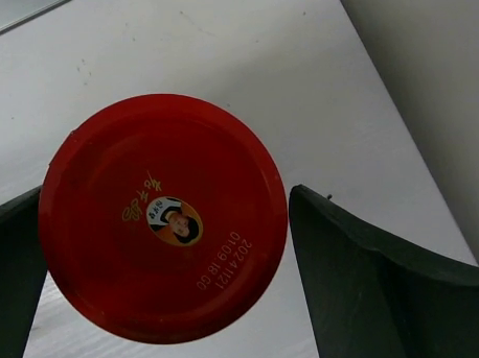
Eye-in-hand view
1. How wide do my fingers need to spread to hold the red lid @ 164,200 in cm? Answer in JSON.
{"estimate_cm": 6.3}
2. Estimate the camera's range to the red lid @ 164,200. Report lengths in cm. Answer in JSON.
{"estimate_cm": 10.6}
